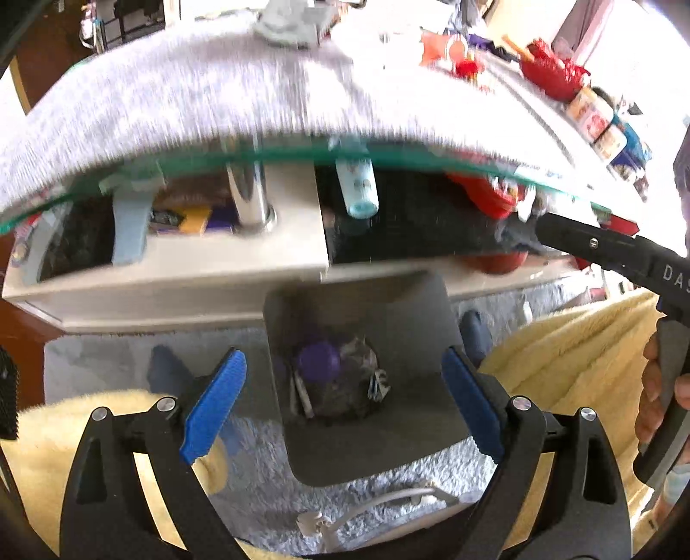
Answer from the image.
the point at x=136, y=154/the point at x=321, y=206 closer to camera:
The point at x=136, y=154.
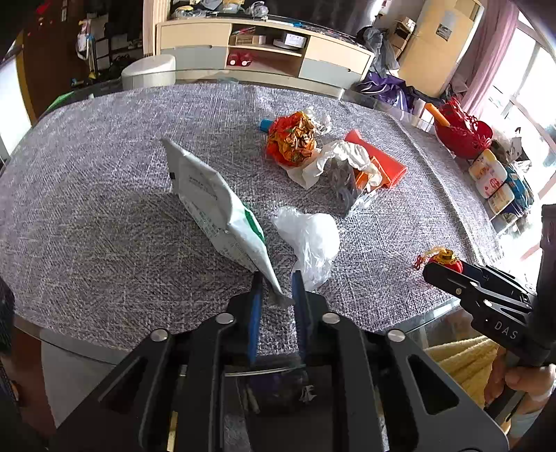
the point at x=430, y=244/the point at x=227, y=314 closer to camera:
The point at x=227, y=314.
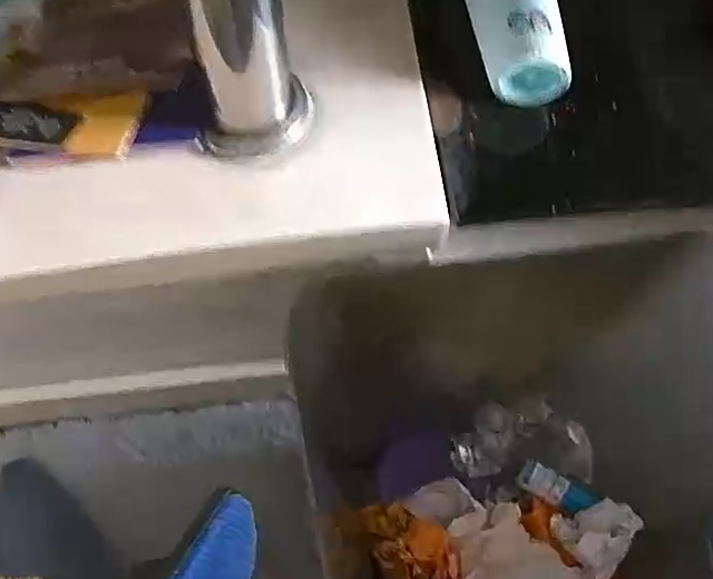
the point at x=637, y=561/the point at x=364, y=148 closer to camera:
The point at x=364, y=148.
